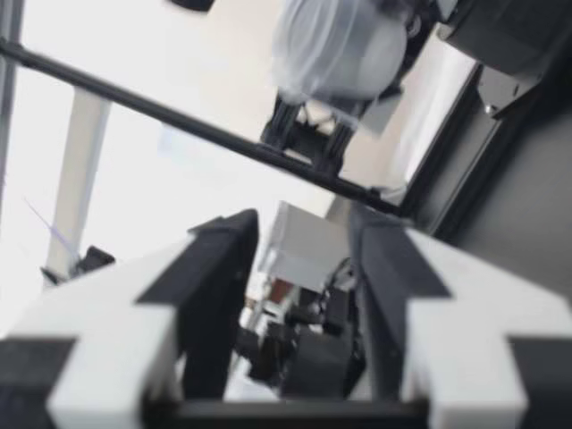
Q1. In the actual world, the surface at column 553, row 259 is how far from the surface at column 290, row 310 in inches? Just the number.
A1. 19.3

Q2. Let me know the depth of the surface at column 555, row 41. I need it in inches. Just the number.
A2. 18.9

Q3. Estimate how far from the lens the surface at column 472, row 65 is. I need it in inches. Just the number.
A3. 30.1

